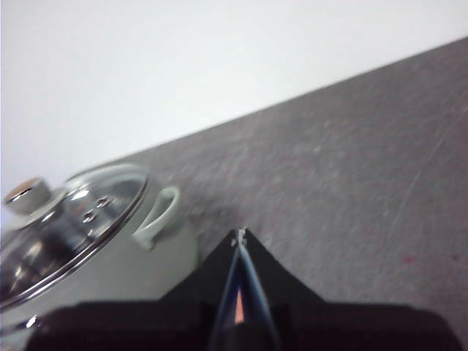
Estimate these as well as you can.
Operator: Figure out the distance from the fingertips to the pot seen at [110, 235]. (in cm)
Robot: Approx. 21.0 cm.
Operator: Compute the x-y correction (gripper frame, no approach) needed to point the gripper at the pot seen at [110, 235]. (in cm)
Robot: 11.9 cm left, 9.0 cm down.
